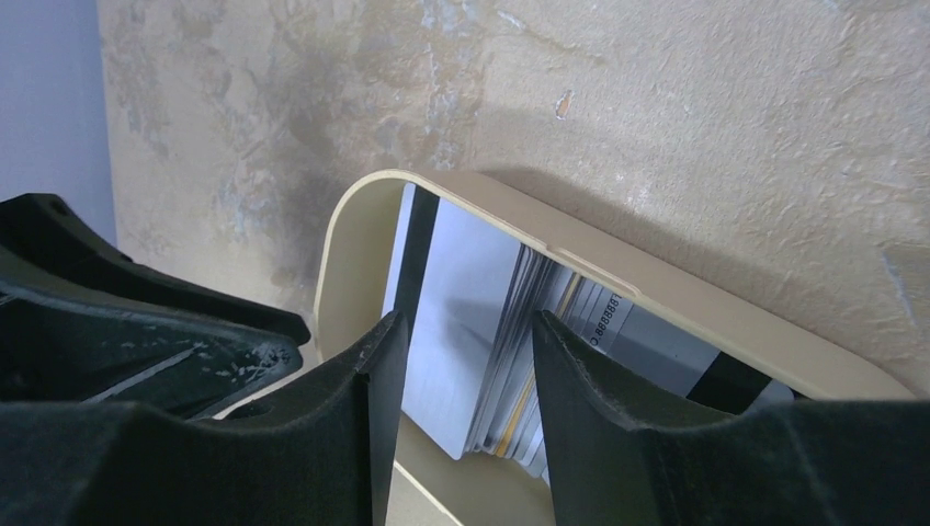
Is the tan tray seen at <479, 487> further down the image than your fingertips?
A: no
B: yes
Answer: B
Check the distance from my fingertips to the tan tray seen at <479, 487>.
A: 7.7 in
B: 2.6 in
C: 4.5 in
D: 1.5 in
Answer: B
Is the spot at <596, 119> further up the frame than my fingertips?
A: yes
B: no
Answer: A
